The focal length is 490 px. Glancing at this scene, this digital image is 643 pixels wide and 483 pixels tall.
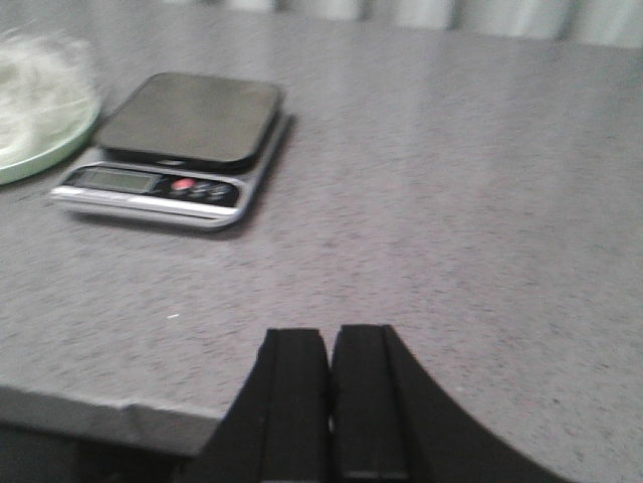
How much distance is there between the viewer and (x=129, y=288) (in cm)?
33.3

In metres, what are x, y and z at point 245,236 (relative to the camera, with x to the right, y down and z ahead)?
(-0.055, 0.005, 0.374)

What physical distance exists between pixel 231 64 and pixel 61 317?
15.31 inches

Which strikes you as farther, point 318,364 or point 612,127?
point 612,127

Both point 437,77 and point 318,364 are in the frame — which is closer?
point 318,364

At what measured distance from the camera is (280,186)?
1.388 ft

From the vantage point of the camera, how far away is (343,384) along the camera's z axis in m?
0.092

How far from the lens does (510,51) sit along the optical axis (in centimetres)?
66.0

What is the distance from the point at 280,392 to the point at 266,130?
1.188 feet

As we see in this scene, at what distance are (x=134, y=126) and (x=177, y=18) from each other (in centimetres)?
35.3

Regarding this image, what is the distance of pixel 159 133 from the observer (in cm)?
41.6

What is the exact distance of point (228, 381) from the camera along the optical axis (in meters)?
0.284

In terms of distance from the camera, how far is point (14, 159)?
422mm

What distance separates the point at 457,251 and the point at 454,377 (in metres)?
0.110

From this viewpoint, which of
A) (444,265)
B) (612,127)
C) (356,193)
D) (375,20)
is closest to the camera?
(444,265)

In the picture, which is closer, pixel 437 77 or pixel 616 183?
pixel 616 183

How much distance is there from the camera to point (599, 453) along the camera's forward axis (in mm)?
260

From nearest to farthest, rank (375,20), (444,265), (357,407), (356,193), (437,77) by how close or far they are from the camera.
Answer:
(357,407) → (444,265) → (356,193) → (437,77) → (375,20)

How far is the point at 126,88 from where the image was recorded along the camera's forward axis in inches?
21.66

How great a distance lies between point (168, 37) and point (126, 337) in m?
0.478

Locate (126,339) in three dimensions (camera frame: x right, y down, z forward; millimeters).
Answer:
(-117, 67, 303)

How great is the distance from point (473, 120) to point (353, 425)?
0.488m

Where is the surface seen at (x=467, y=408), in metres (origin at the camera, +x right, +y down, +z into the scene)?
(0.083, 0.099, 0.277)
